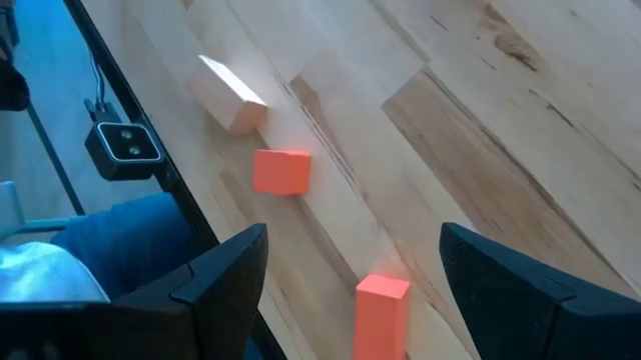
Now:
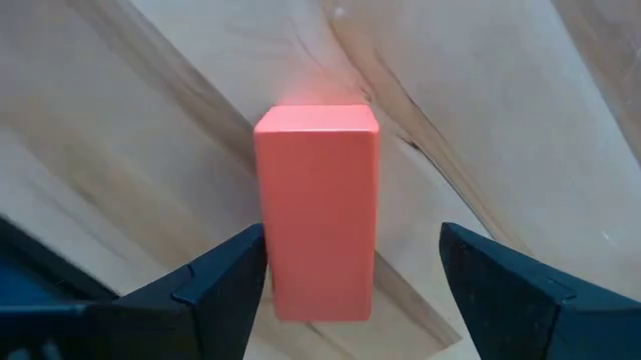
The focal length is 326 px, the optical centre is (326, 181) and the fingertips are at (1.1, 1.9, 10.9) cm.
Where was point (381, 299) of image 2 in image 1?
out of view
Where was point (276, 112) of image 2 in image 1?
[368, 278]
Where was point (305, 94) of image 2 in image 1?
[382, 271]
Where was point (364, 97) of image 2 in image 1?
[407, 276]
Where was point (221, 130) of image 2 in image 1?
[346, 280]
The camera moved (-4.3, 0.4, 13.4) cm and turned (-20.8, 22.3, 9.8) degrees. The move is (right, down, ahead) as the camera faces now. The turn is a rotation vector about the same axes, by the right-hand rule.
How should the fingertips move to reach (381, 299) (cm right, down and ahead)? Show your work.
Same point in image 1: out of view, so can't triangulate
Depth ≈ 13.2 cm
Right of the camera = (x - centre x) × depth / focal length = (381 - 326) × 13.2 / 326 = 2.2 cm
Down from the camera = (y - centre y) × depth / focal length = (299 - 181) × 13.2 / 326 = 4.8 cm
Offset = (right, down, depth) - fingertips = (2.2, 4.8, 13.2) - (1.1, 1.9, 10.9) = (1.1, 2.9, 2.3) cm
If I closed now, would that point be between the fingertips? no
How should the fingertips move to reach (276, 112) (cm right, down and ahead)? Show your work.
Same point in image 1: (368, 278)
Lens distortion: small
Corrected for the turn = (368, 278) rotated by (20.8, -22.3, -9.8) degrees = (245, 159)
Parallax in y = 159 - 112 = 47 px
Pixels from centre = 159 - 181 = -22 px
Depth = (focal length × move down - pixels from centre × move ahead) / parallax = (326 × 0.4 - (-22) × 13.4) / 47 = (130.4 - (-294.8)) / 47 = 425.2 / 47 = 9.0 cm
Right of the camera = (x - centre x) × depth / focal length = (276 - 326) × 9.0 / 326 = -1.4 cm
Down from the camera = (y - centre y) × depth / focal length = (112 - 181) × 9.0 / 326 = -1.9 cm
Offset = (right, down, depth) - fingertips = (-1.4, -1.9, 9.0) - (1.1, 1.9, 10.9) = (-2.5, -3.8, -1.9) cm
If I closed now, would that point be between the fingertips? no
